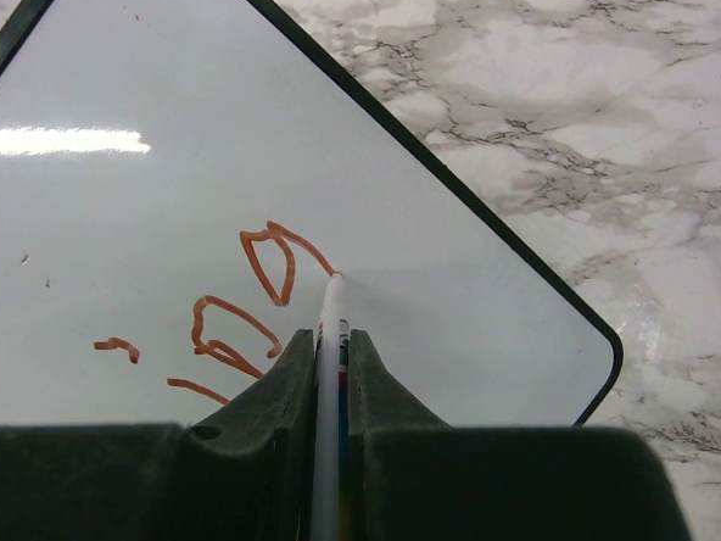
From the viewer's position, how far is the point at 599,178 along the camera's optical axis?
295mm

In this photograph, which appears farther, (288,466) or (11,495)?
(288,466)

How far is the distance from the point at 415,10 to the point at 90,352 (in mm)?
310

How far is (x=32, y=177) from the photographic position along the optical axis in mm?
143

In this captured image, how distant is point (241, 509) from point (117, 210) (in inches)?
5.09

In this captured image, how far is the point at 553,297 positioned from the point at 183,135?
17.8cm

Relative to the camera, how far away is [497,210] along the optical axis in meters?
0.307

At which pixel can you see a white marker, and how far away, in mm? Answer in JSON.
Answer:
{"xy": [329, 306], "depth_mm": 164}

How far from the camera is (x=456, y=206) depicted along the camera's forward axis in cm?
19.6

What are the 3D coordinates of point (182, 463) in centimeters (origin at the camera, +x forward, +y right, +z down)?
(3.8, -1.5, 1.6)

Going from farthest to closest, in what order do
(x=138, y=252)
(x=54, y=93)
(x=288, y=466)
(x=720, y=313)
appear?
(x=720, y=313)
(x=138, y=252)
(x=54, y=93)
(x=288, y=466)

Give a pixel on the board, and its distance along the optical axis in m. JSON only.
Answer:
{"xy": [207, 106], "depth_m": 0.153}

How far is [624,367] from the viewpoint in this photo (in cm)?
27.5

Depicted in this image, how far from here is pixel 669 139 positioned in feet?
0.947

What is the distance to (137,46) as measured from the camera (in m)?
0.142

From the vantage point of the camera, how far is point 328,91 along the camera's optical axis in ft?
0.540

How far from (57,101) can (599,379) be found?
0.272 m

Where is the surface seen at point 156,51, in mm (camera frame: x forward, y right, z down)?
(144, -62, -66)

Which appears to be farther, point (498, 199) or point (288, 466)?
point (498, 199)
